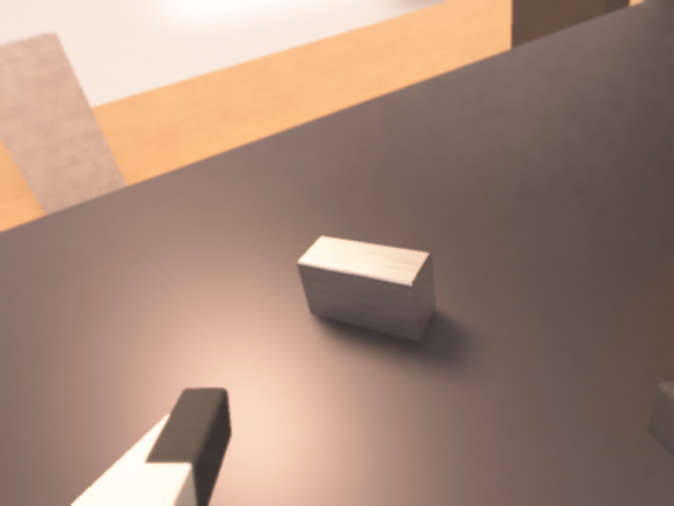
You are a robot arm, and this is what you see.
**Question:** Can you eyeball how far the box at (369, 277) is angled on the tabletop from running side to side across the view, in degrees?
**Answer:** 29 degrees.

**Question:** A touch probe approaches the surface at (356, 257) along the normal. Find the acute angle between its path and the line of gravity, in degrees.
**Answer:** 0 degrees.

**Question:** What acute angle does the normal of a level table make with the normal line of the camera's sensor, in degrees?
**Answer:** 56 degrees.

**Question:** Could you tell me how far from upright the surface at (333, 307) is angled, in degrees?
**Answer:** 0 degrees.

